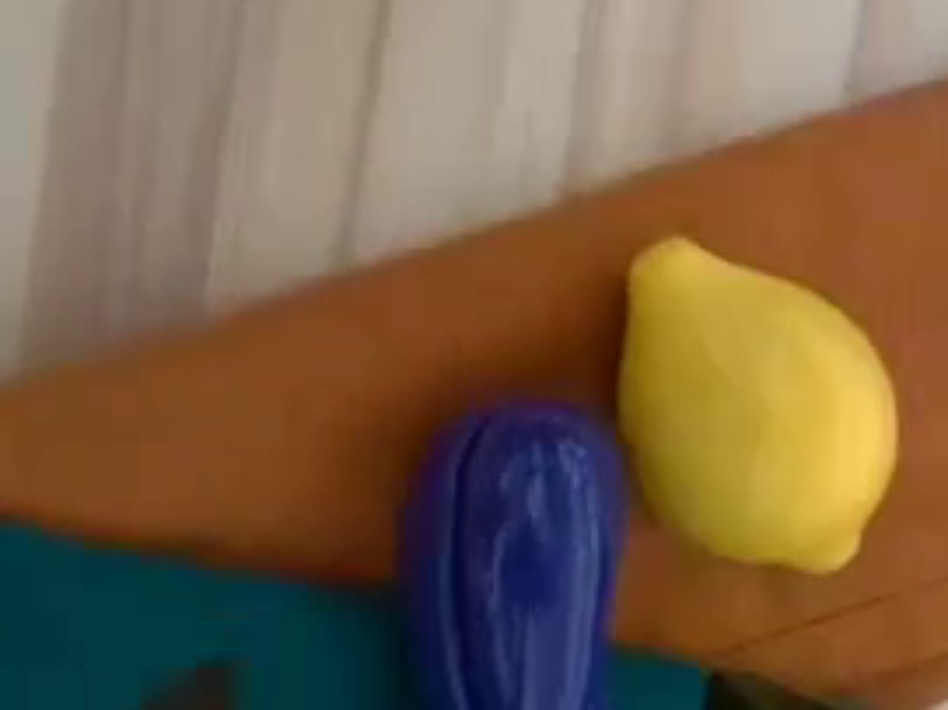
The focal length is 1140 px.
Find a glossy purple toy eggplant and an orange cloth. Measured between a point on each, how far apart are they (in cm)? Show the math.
Glossy purple toy eggplant: at (515, 515), depth: about 17.6 cm
Orange cloth: at (218, 445), depth: about 18.0 cm
Difference across the image: about 4.8 cm
Depth difference = 18.0 - 17.6 = 0.4 cm
Distance = sqrt(difference across the image^2 + depth difference^2) = sqrt(4.8^2 + 0.4^2) = 4.8 cm
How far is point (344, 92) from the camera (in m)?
0.193
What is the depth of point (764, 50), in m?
0.215
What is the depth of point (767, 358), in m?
0.181
